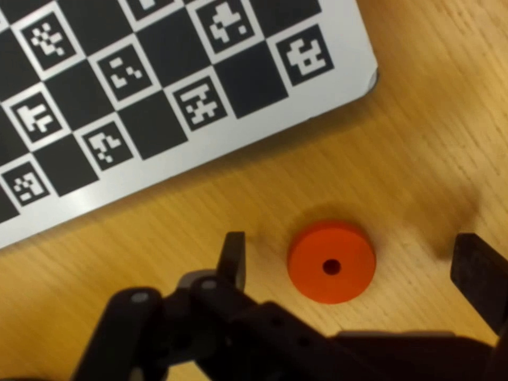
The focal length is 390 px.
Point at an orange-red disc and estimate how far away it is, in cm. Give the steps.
Position in the image: (328, 251)
Edges: (287, 261), (375, 261)
Size in pixels = 375 - 287 = 88 px
Actual size ~ 3.6 cm
Distance from the camera = focal length * actual size / size in pixels = 390 * 3.6 / 88 = 16.0 cm
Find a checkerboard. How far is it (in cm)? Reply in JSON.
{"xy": [143, 108], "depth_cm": 14.0}
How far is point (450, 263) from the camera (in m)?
0.170
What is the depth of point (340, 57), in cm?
12.7
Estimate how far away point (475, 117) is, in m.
0.151
